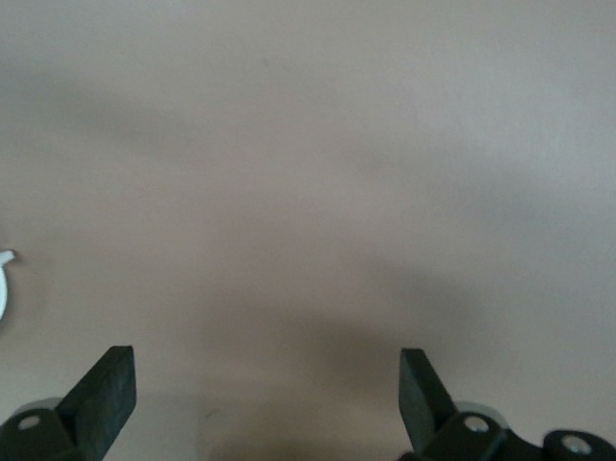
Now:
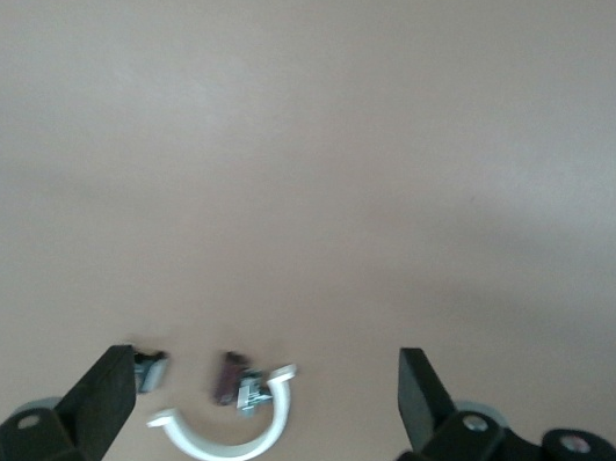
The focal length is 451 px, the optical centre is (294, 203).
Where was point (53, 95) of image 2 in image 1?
out of view
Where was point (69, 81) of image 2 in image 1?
out of view
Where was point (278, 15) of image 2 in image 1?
out of view
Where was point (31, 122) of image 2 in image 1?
out of view
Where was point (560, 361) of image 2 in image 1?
[348, 289]
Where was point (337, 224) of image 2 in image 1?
[76, 67]
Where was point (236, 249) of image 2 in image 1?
out of view
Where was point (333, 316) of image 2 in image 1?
[68, 196]
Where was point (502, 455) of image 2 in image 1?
on the gripper
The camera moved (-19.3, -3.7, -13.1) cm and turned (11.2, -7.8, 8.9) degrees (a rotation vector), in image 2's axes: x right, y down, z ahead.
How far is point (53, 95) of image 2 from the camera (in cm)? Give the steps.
Match in image 1: out of view, so can't triangulate
Depth by eye ≈ 55.8 cm
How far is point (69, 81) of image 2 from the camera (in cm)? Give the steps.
Match in image 1: out of view, so can't triangulate
Depth by eye ≈ 55.5 cm
